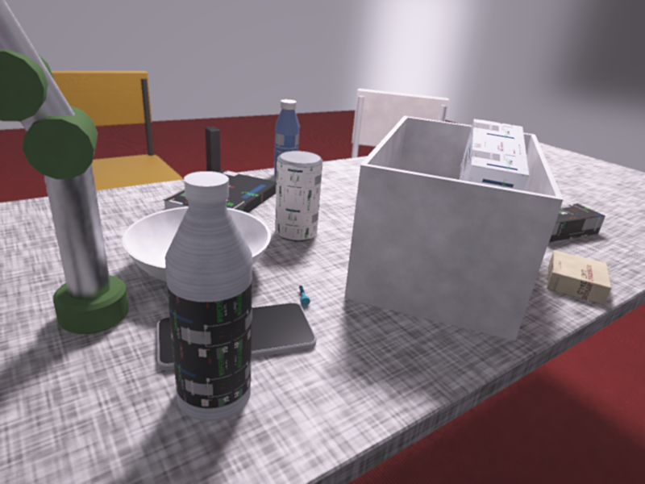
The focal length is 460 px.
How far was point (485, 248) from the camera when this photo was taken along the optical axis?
1.565 feet

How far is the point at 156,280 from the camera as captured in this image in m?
0.562

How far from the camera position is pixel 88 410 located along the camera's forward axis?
1.247ft

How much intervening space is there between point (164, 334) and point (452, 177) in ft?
1.687

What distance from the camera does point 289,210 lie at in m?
0.660

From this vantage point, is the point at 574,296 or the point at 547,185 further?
the point at 574,296

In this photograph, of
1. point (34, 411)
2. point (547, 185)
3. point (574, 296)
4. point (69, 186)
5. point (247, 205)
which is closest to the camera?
point (34, 411)

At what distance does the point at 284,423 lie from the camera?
383 mm

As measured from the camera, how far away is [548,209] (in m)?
0.442

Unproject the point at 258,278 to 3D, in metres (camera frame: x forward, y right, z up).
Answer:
(0.584, -0.082, -0.047)

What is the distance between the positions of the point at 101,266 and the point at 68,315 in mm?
56

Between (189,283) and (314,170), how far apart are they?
35.5cm

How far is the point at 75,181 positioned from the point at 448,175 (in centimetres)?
55.4

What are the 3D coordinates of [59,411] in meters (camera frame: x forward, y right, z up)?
(0.376, -0.218, -0.140)

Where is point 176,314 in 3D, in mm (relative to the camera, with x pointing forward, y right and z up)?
(339, -109, -54)

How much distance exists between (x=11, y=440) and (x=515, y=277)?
47.5 cm

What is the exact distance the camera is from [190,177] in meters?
0.317

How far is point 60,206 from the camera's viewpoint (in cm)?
41.1

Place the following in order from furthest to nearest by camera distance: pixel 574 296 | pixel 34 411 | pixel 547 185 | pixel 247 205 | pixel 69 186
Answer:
pixel 247 205
pixel 574 296
pixel 547 185
pixel 69 186
pixel 34 411

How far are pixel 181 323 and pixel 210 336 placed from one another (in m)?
0.023

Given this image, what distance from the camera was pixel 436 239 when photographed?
1.608ft

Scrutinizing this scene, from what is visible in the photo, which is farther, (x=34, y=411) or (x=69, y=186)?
(x=69, y=186)
